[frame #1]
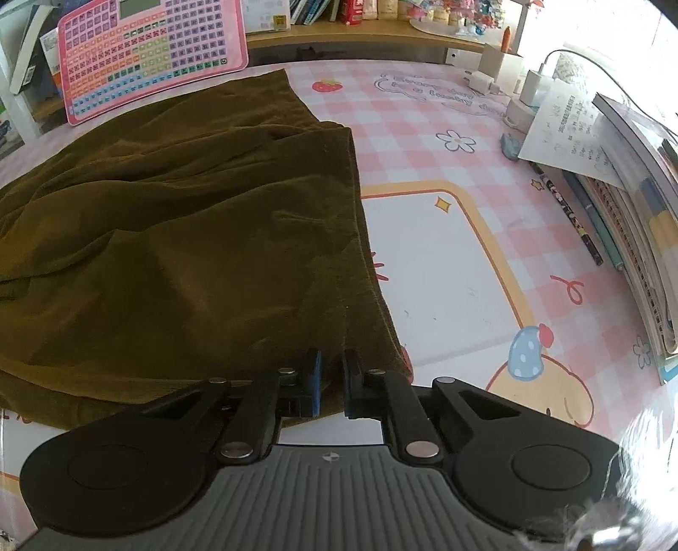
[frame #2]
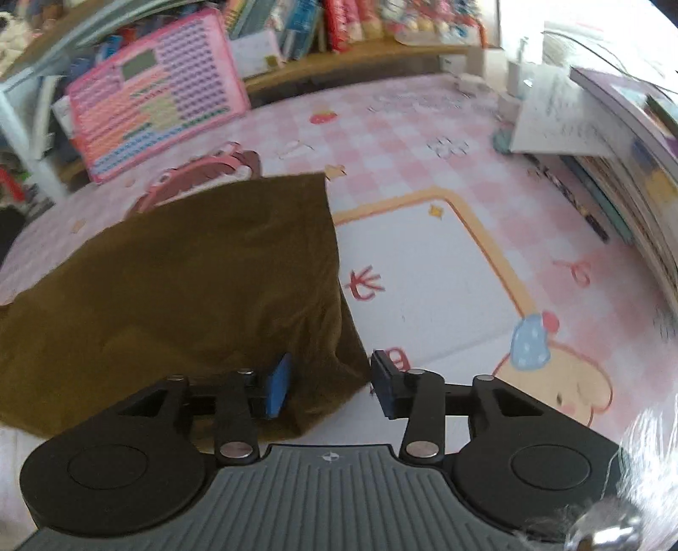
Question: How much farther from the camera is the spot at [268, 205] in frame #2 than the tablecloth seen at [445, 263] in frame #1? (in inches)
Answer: 1.5 in

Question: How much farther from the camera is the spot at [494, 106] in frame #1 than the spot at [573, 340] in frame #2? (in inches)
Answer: 7.0 in

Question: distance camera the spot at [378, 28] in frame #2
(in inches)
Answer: Around 18.6 in

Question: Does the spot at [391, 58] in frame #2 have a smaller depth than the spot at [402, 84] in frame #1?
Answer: No

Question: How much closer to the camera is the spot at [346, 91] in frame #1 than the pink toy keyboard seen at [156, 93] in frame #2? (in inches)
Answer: 2.3 in

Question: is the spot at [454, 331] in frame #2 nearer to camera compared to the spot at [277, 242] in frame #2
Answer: Yes

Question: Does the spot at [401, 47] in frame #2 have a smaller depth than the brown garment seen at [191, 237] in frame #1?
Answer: No

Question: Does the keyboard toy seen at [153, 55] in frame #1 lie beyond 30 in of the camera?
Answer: No

